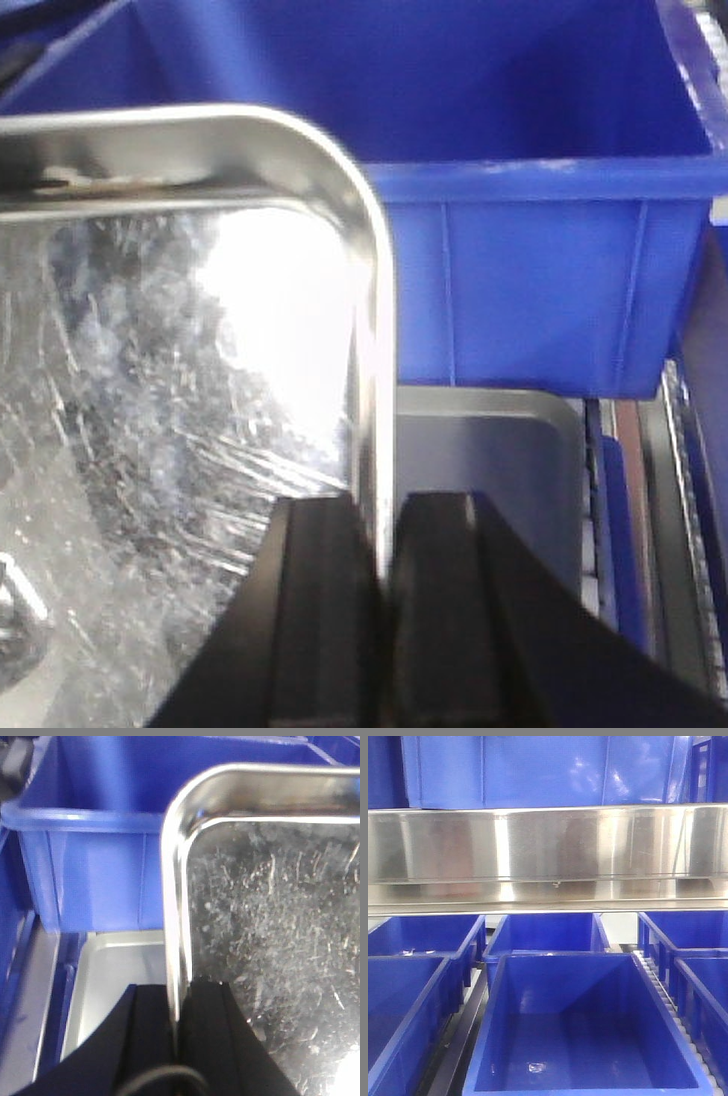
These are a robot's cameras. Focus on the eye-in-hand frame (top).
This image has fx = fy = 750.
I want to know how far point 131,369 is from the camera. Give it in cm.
17.7 centimeters
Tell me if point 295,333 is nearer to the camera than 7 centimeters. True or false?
False
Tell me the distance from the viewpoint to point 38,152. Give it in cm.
17.5 centimeters
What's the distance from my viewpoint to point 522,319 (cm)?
42.1 centimeters
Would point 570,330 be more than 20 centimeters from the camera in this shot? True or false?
True
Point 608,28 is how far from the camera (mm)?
604 millimeters
